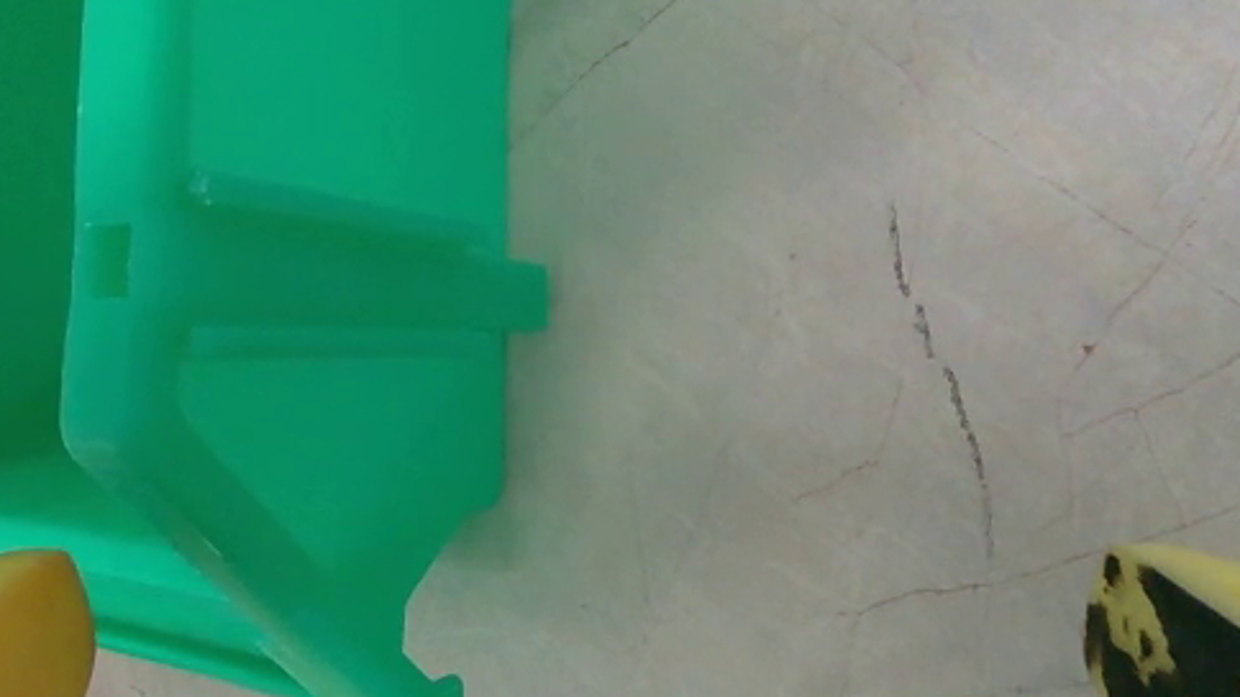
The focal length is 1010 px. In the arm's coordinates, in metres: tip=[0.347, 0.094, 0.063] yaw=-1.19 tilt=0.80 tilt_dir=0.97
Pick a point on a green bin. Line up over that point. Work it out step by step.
Green bin: pixel (277, 116)
Spot straight below the gripper: (773, 534)
Error right in the picture ≈ -0.032 m
Error up in the picture ≈ 0.048 m
Picture right, in the arm's axes = (cos(yaw), sin(yaw)) = (cos(-1.19), sin(-1.19)) = (0.372, -0.928)
Picture up, in the arm's axes = (-sin(yaw), cos(yaw)) = (0.928, 0.372)
Move = error right × picture right + error up × picture up = -0.032 × (0.372, -0.928) + 0.048 × (0.928, 0.372) = (0.033, 0.048) m
New position = tip + move = (0.347, 0.094) + (0.033, 0.048) = (0.380, 0.142) m
Distance to move = √(0.033² + 0.048²) = 0.058 m
Lined up to begin with (within 0.02 m)? 0.058 ≥ 0.02, so no
